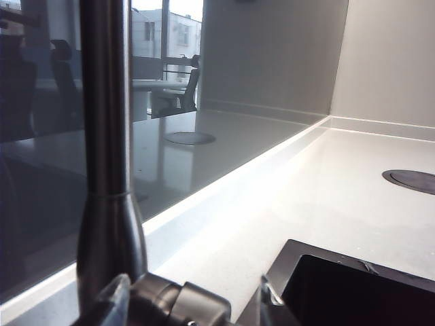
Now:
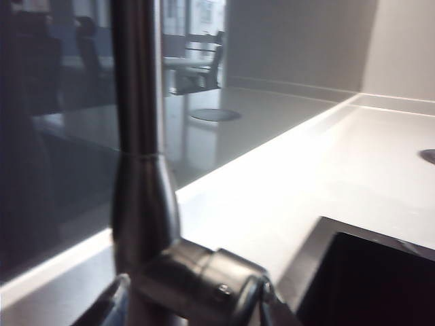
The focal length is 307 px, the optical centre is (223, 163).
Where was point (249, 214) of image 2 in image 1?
[221, 239]
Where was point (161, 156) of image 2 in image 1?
[128, 195]
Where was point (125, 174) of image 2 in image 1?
[92, 214]
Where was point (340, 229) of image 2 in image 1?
[306, 251]
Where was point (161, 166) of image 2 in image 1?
[128, 205]
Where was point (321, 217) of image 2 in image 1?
[289, 240]
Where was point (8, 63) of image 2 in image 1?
out of view
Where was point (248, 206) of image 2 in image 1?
[220, 231]
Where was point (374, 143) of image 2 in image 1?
[341, 164]
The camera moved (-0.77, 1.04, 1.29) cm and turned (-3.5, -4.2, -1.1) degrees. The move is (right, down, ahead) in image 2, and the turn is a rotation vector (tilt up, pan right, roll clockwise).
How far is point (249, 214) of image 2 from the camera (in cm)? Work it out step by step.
Match in image 1: (221, 239)
Lens distortion: small
With the camera's turn undone = (221, 239) rotated by (3.5, 4.2, 1.1) degrees = (242, 220)
Disparity in x = 242 - 249 = -7 px, too small to triangulate
Estimated depth: about 40.6 cm
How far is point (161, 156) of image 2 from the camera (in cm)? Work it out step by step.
Match in image 1: (128, 195)
Lens distortion: small
With the camera's turn undone = (128, 195) rotated by (3.5, 4.2, 1.1) degrees = (152, 174)
Disparity in y = 174 - 156 = 18 px
Pixels from centre = 174 - 163 = 11 px
Depth = (focal length * move down - pixels from centre * move ahead) / disparity = (307 * 1.04 - 11 * 1.29) / 18 = (319.28 - 14.19) / 18 = 305.09 / 18 = 16.9 cm
